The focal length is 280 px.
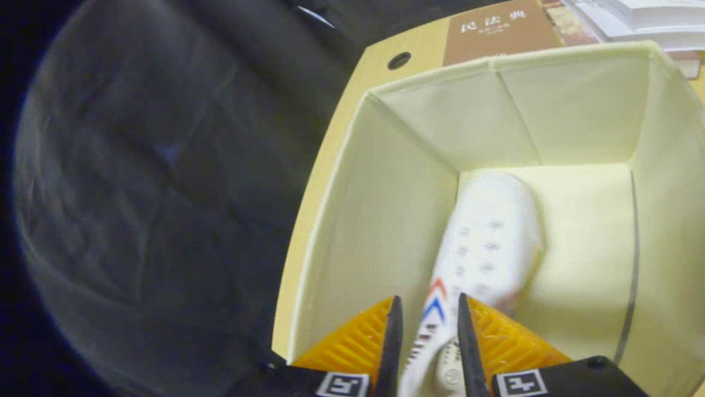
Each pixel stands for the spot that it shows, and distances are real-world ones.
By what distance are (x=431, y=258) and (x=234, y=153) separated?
52.3 centimetres

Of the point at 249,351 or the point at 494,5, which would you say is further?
the point at 249,351

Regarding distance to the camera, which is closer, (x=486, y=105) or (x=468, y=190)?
(x=486, y=105)

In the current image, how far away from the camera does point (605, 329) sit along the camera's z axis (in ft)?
0.46

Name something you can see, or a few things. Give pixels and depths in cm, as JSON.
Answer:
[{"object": "open cream storage box", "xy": [393, 216], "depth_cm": 23.0}, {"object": "white shoe", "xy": [489, 242], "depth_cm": 20.9}, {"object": "brown book", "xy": [495, 31], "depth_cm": 31.6}]

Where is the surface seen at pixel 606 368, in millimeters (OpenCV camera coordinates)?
(71, 64, 44)

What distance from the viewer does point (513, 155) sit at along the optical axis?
0.756ft

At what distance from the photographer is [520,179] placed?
0.24 metres

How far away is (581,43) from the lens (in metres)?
0.21

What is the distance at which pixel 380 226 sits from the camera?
22.0cm

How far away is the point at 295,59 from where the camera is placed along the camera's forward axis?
0.66 m

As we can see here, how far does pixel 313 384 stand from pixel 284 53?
0.77 meters

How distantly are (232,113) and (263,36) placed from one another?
247 millimetres

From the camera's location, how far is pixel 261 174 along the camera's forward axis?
2.124 feet

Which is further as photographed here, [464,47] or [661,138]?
[464,47]

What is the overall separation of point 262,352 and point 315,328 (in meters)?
0.57

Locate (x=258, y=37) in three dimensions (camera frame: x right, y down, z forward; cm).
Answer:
(-27.9, -45.6, 59.1)

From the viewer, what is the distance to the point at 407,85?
188mm
